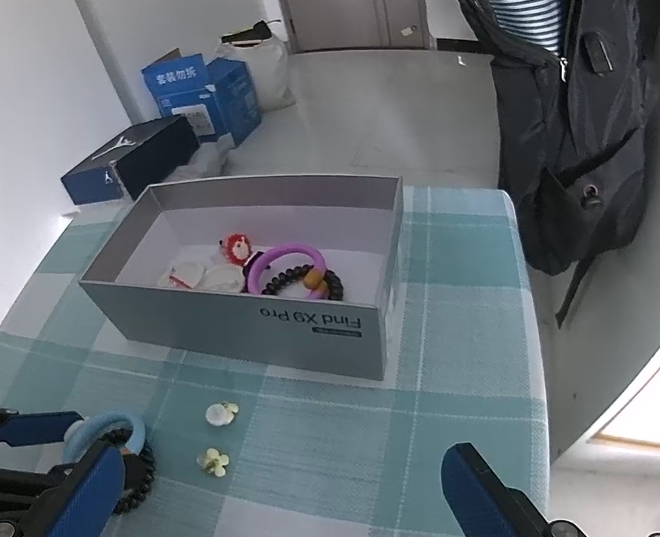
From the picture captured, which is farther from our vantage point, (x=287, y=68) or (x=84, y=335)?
(x=287, y=68)

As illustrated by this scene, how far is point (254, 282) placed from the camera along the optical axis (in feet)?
0.811

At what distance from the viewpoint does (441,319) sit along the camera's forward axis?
0.229 meters

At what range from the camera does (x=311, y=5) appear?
2051mm

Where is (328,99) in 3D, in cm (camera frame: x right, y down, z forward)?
(0.7, -72.2, 160.3)

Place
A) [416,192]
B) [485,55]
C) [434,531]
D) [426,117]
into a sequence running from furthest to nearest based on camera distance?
[485,55], [426,117], [416,192], [434,531]

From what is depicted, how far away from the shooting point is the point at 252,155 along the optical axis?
1325mm

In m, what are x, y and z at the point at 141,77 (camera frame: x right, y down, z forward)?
(-0.661, -0.737, 1.248)

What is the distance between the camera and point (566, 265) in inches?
16.80

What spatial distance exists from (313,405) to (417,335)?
0.071 m

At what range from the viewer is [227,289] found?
26.4 centimetres

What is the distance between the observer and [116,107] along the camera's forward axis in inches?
45.03

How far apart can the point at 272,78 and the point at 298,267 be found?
1.435 m

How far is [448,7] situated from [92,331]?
2364mm

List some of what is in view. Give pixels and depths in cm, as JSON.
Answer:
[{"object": "dark shoebox", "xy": [130, 159], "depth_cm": 92.7}, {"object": "black backpack", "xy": [566, 73], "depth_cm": 29.7}, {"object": "table", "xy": [467, 335], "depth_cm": 21.8}]

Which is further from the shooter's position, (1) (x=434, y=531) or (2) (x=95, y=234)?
(2) (x=95, y=234)

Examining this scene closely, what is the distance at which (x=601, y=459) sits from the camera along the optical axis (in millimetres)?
447

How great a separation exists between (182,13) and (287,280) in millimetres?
1689
